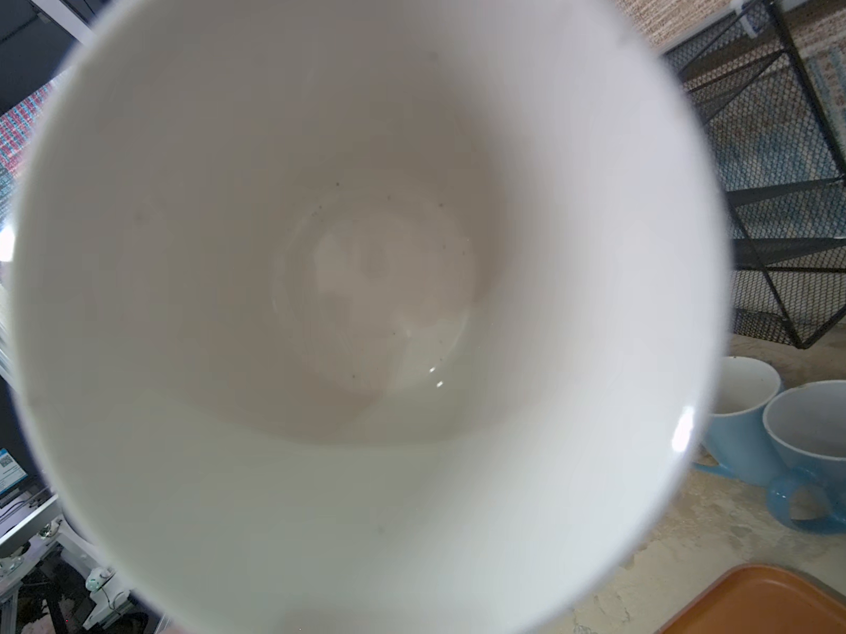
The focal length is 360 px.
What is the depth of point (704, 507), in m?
0.381
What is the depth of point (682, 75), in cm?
41.5
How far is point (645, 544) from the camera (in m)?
0.387
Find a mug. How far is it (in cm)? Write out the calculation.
Pixel: (737, 441)
Endpoints: (736, 478), (768, 364)
Size in pixels = √((768 − 736)² + (478 − 364)²) = 118 px
True size ≈ 11.5 cm
Distance from the camera = focal length × true size ÷ size in pixels = 360 × 11.5 ÷ 118 = 35.1 cm
